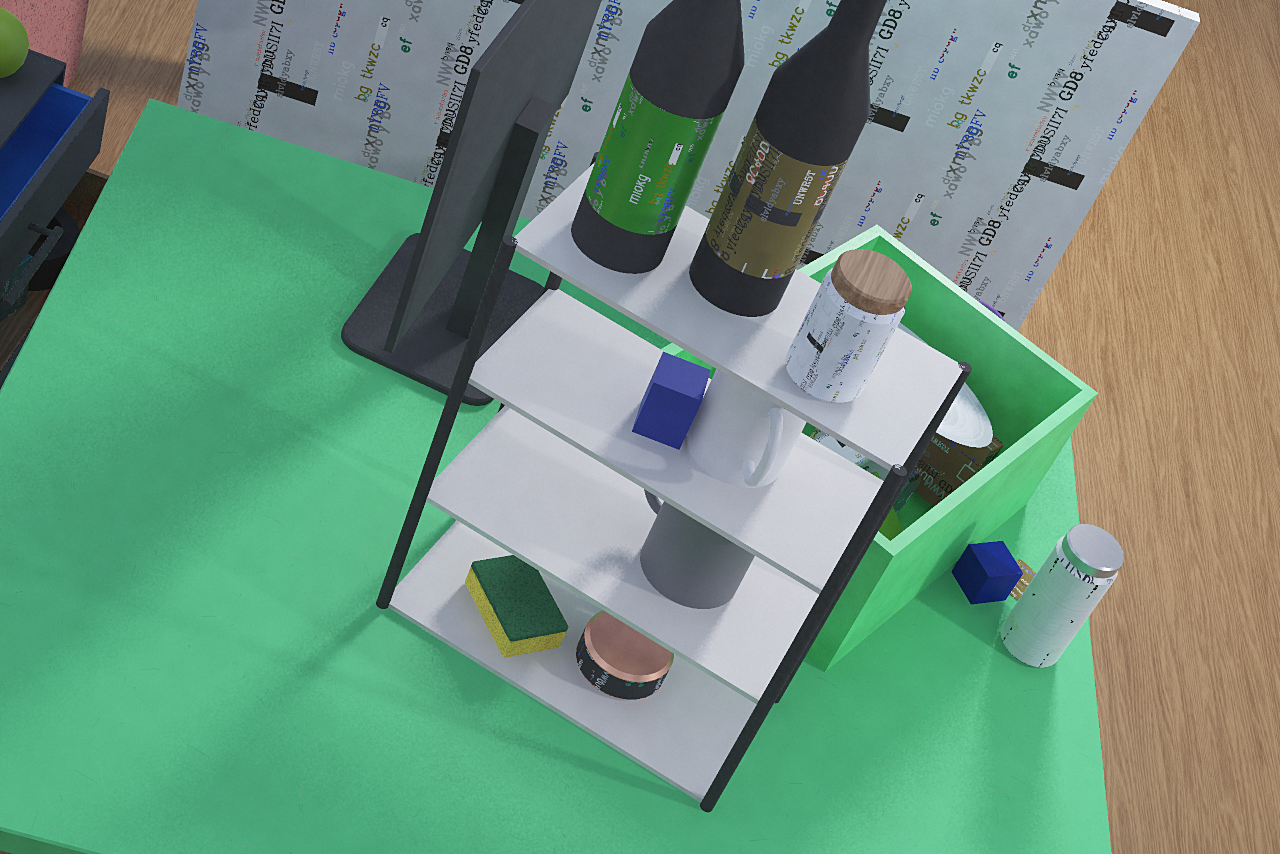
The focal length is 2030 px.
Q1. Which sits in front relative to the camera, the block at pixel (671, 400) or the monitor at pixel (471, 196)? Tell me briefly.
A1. Looks like the block.

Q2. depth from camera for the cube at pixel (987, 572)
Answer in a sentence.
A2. I'd say 2.04 meters.

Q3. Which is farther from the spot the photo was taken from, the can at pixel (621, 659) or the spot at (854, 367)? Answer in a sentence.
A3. The can at pixel (621, 659) is further.

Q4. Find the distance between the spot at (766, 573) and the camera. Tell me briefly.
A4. Estimated at 1.79 meters.

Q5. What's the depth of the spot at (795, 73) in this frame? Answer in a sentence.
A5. It's roughly 1.44 meters from the lens.

